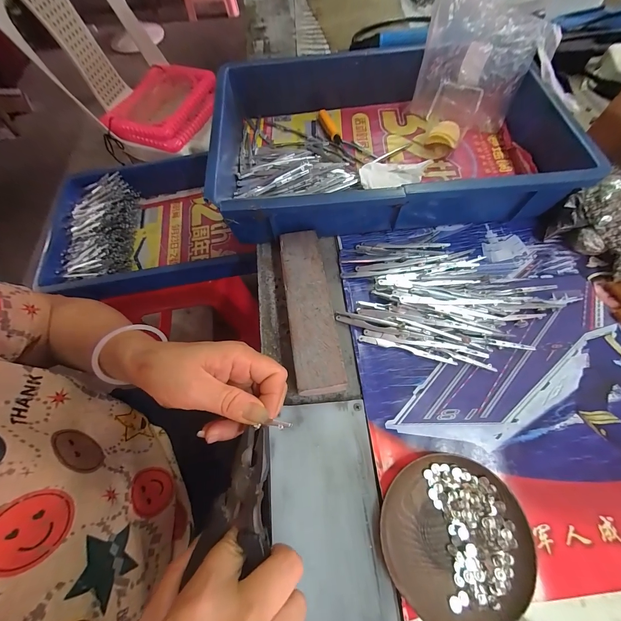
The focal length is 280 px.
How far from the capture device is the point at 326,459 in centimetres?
25.4

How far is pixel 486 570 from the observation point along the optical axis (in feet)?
0.694

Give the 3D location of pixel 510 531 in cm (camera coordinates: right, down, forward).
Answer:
(16.2, 17.9, 22.1)

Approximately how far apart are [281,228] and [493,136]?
0.365 metres

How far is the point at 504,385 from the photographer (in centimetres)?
27.8

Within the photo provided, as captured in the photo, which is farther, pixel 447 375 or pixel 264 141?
pixel 264 141

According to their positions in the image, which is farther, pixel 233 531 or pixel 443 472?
pixel 443 472

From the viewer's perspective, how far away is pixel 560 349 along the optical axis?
0.290 m

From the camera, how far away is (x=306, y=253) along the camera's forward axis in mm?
320

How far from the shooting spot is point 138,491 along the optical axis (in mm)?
284

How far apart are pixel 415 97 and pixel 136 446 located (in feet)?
2.009

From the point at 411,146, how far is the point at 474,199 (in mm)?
172

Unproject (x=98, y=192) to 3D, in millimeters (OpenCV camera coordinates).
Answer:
(-454, -253, 595)

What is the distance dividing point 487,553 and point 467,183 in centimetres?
33.3

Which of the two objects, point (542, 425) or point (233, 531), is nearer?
point (233, 531)

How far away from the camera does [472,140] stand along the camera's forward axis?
418 millimetres

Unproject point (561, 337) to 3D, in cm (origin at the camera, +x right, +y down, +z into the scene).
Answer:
(27.0, 2.9, 29.5)

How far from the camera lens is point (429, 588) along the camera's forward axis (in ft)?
0.690

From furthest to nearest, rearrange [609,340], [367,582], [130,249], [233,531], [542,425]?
[130,249] > [609,340] > [542,425] > [367,582] > [233,531]

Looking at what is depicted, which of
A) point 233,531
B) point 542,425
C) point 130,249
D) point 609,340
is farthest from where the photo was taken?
point 130,249

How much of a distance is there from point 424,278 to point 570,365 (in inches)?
6.71

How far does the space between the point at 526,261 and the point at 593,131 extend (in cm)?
22.3

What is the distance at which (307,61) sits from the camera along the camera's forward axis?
0.408 metres
